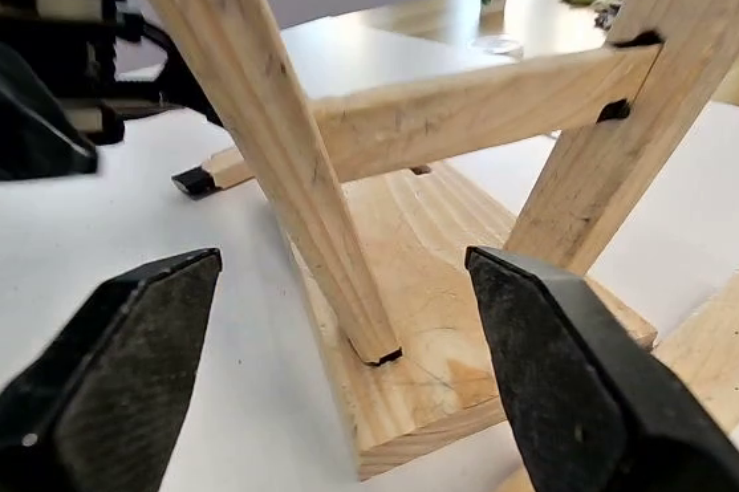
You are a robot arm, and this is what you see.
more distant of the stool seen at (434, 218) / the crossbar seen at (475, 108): the stool
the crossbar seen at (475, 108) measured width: 0.8 inches
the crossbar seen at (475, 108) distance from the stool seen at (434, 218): 5.8 inches
